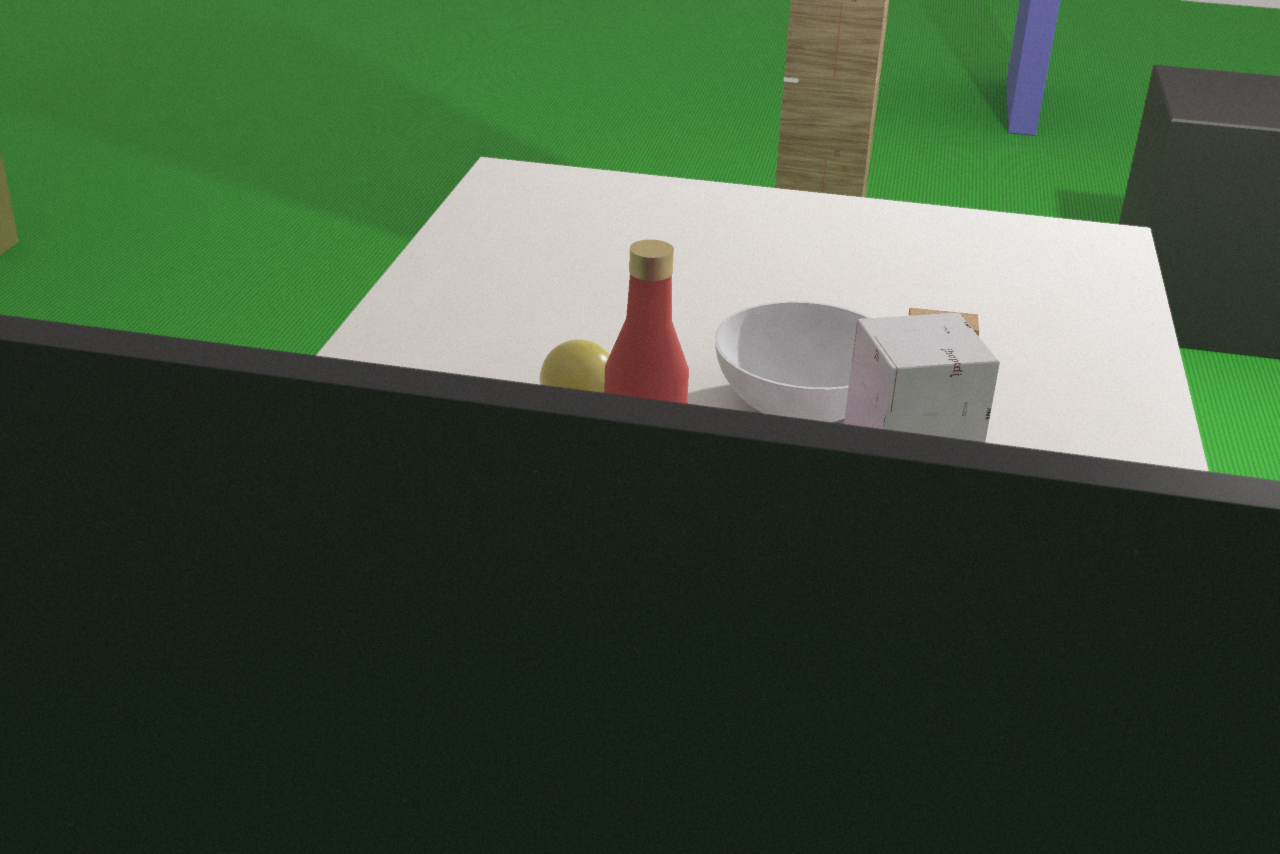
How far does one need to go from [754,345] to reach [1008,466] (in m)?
0.776

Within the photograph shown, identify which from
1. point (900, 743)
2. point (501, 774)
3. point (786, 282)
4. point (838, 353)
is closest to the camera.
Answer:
point (900, 743)

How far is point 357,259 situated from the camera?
3.138 m

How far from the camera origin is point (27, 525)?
0.652 m

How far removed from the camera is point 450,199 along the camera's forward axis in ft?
5.411

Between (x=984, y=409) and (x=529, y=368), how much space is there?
1.645 ft

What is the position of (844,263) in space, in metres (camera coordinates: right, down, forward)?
(0.213, -0.171, 1.538)

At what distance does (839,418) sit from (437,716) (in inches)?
25.09

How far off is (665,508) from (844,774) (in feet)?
0.489

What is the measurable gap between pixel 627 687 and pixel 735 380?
618 millimetres

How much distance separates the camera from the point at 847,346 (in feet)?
4.312

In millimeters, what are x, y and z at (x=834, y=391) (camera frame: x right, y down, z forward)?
(157, -29, 1190)

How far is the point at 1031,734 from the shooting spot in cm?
60.0

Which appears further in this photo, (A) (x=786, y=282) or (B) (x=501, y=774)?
(A) (x=786, y=282)

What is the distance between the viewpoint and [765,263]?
1531 millimetres

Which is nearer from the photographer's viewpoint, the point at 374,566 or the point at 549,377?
the point at 374,566

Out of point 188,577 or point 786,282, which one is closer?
point 188,577

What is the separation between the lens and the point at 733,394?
129.5cm

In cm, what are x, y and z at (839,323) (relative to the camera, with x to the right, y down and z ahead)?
(17.8, -9.3, 131.8)

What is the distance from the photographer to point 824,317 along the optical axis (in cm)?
132.2

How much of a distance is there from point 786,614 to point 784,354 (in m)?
0.747

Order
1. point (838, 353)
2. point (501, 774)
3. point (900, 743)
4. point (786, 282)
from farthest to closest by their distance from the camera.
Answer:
point (786, 282) → point (838, 353) → point (501, 774) → point (900, 743)

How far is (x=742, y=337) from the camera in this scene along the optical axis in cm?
130.7
